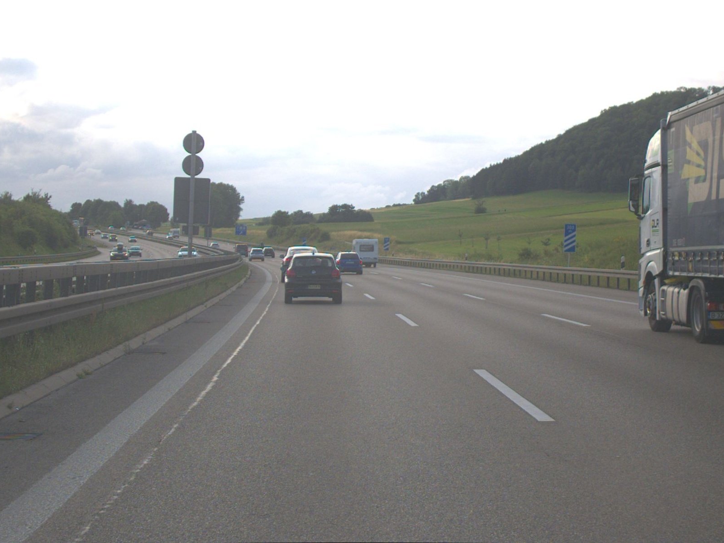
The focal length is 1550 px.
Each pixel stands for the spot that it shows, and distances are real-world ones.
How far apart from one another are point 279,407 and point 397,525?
653 centimetres

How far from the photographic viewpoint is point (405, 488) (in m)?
10.1

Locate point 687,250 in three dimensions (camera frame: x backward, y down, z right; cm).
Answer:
(-2749, -38, 575)

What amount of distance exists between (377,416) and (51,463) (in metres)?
4.09

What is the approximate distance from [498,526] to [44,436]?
5140mm

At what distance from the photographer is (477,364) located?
68.9 ft

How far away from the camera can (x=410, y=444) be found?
12409 mm

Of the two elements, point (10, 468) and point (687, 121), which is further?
point (687, 121)

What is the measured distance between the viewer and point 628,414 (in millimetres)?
14659

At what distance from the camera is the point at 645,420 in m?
14.3

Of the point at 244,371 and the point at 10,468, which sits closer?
the point at 10,468

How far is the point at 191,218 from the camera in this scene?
54.3 m

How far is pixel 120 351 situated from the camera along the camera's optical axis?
21.5 metres

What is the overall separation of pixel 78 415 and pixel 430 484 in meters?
5.00

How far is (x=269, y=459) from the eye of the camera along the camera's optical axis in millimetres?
11431

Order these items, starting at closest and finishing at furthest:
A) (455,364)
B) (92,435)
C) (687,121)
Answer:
(92,435) < (455,364) < (687,121)

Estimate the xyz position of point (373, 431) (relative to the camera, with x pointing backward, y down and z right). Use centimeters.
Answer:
(-1318, 135, 10)

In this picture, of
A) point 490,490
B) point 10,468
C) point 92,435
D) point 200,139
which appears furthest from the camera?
point 200,139

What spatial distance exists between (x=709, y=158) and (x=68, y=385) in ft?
42.8

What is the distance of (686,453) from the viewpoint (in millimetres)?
12039

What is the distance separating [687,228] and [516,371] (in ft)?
28.4

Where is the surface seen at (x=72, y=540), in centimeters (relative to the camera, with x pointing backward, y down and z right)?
(-829, 143, -155)
